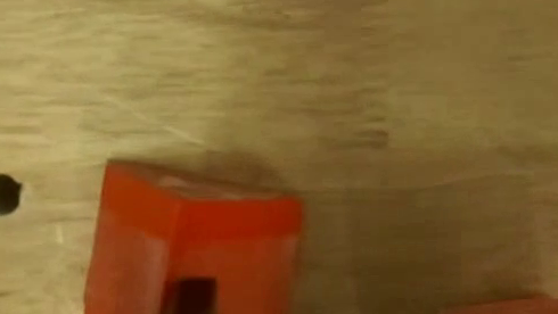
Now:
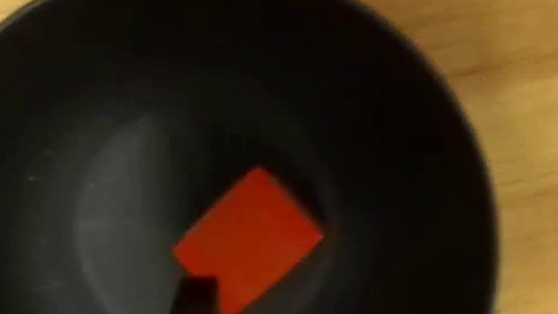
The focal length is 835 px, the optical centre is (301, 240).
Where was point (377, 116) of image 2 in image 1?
out of view
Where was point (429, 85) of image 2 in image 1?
out of view
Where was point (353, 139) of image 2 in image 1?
out of view
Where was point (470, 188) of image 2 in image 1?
out of view
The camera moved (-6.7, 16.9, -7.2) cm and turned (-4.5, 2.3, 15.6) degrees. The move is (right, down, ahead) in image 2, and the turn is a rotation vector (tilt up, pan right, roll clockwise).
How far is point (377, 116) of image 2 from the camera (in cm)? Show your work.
In image 1: out of view, so can't triangulate
Depth by eye ≈ 26.3 cm
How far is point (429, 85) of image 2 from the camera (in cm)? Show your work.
In image 1: out of view, so can't triangulate
Depth by eye ≈ 23.1 cm
